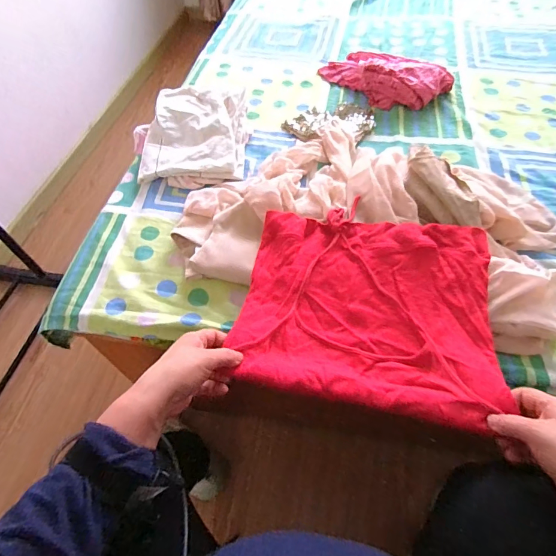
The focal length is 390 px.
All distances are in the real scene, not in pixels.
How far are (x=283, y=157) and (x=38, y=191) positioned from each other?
3.504 feet

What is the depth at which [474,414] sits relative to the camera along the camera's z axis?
45.3cm

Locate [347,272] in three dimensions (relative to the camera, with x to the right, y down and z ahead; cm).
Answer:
(10.7, -0.9, 59.0)

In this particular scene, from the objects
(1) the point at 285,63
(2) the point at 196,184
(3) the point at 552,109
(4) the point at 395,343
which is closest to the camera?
(4) the point at 395,343

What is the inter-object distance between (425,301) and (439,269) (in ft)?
0.174

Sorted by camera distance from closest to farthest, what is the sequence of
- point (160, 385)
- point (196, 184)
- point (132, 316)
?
point (160, 385) < point (132, 316) < point (196, 184)

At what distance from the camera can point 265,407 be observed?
0.923 meters

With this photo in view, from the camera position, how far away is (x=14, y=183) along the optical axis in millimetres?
1298

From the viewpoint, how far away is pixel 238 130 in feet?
2.573

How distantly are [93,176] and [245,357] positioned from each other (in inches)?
51.75

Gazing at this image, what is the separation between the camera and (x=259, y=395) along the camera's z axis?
3.046ft

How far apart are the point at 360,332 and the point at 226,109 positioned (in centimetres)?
54.2

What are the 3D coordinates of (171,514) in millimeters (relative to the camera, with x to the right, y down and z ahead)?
(-106, 235, 410)

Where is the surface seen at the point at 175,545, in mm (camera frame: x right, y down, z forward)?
(-101, 263, 408)

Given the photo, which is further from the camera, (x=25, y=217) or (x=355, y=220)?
(x=25, y=217)

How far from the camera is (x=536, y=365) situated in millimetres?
520

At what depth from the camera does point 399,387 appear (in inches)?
19.15

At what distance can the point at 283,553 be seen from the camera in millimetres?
384

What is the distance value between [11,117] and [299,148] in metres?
1.068

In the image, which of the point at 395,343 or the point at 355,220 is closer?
the point at 395,343

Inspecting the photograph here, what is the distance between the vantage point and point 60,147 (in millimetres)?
1449

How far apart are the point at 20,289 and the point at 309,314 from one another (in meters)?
1.027

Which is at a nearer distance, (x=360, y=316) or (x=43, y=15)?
(x=360, y=316)
